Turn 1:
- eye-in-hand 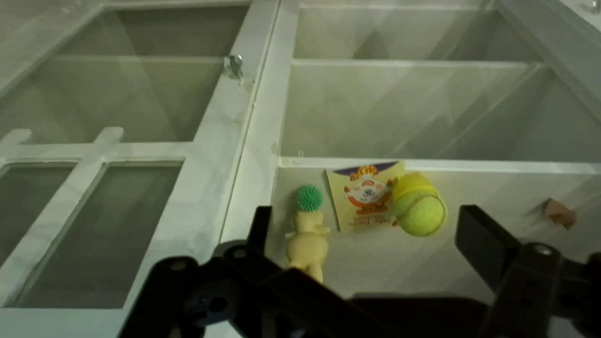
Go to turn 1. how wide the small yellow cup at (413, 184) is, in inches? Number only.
2.5
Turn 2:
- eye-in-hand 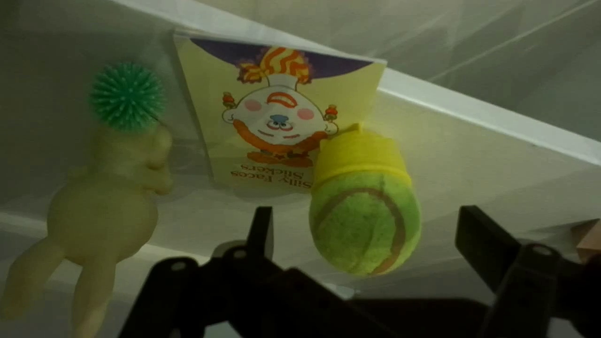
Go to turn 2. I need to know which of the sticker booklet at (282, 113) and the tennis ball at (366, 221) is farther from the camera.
sticker booklet
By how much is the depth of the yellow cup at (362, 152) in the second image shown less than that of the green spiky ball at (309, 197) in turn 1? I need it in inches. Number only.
10.9
